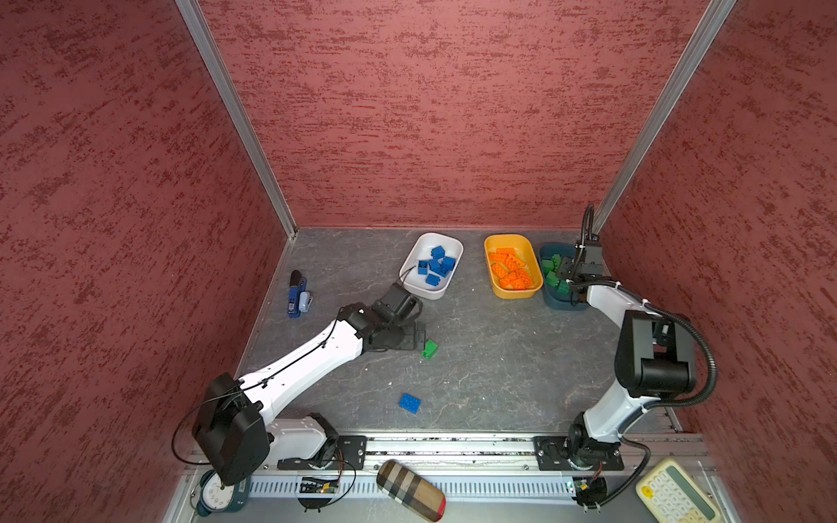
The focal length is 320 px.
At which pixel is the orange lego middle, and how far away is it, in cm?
(511, 283), 107.9 cm
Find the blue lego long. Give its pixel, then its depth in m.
(438, 251), 1.142 m
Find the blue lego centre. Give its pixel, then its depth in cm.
(447, 263), 109.7 cm
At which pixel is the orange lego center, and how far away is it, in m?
(497, 267), 1.098 m
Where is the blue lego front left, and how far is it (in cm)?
(409, 402), 81.2 cm
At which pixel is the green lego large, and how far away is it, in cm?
(429, 348), 90.4 cm
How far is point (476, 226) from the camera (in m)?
1.267
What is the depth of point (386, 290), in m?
1.058
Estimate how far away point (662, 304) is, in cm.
90.9
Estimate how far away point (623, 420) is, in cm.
57.5
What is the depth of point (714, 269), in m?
0.747
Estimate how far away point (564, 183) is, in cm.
111.2
